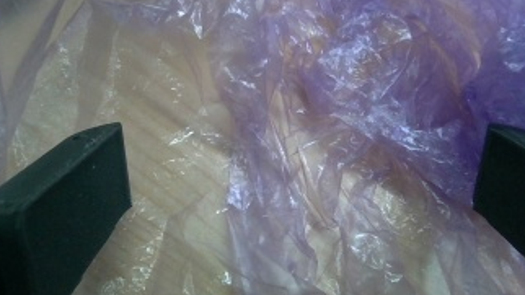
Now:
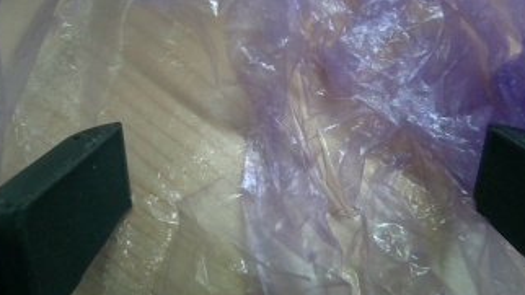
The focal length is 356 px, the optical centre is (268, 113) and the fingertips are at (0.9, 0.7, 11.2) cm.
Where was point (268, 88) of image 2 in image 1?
[249, 106]
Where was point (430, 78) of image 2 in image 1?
[403, 95]
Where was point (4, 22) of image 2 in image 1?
[6, 47]
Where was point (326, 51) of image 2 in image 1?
[305, 72]
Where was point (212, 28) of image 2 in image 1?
[197, 50]
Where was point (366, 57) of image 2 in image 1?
[341, 78]
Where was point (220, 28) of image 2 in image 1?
[204, 50]
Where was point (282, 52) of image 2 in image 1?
[262, 72]
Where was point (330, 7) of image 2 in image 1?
[308, 31]
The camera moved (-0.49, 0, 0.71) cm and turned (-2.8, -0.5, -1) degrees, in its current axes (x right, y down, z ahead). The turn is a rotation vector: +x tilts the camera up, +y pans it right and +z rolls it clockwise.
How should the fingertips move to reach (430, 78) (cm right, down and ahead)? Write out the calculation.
In image 1: (403, 95)
Lens distortion: small
With the camera's turn undone = (403, 95) rotated by (2.8, 0.5, 1) degrees = (407, 80)
Shift in x = 407 - 430 = -23 px
Pixels from centre = 407 - 268 = 139 px
Depth = (focal length * move right - pixels from centre * move ahead) / shift = (356 * (-0.49) - 139 * 0.71) / (-23) = (-174.44 - 98.69) / (-23) = -273.13 / (-23) = 11.9 cm
Right of the camera = (x - centre x) * depth / focal length = (430 - 268) * 11.9 / 356 = 5.4 cm
Down from the camera = (y - centre y) * depth / focal length = (78 - 113) * 11.9 / 356 = -1.2 cm
Offset = (right, down, depth) - fingertips = (5.4, -1.2, 11.9) - (0.9, 0.7, 11.2) = (4.5, -1.9, 0.7) cm
If I closed now, would that point be between the fingertips? maybe
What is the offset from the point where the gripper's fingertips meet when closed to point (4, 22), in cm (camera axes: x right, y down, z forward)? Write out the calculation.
In image 1: (6, 47)
Lens distortion: small
With the camera's turn undone = (6, 47) rotated by (2.8, 0.5, 1) degrees = (9, 25)
Shift in x = 9 - 4 = 5 px, too small to triangulate
Estimated depth ≈ 11.3 cm
Right of the camera = (x - centre x) * depth / focal length = (4 - 268) * 11.3 / 356 = -8.4 cm
Down from the camera = (y - centre y) * depth / focal length = (22 - 113) * 11.3 / 356 = -2.9 cm
Offset = (right, down, depth) - fingertips = (-8.4, -2.9, 11.3) - (0.9, 0.7, 11.2) = (-9.3, -3.6, 0.1) cm
If I closed now, would that point be between the fingertips? no
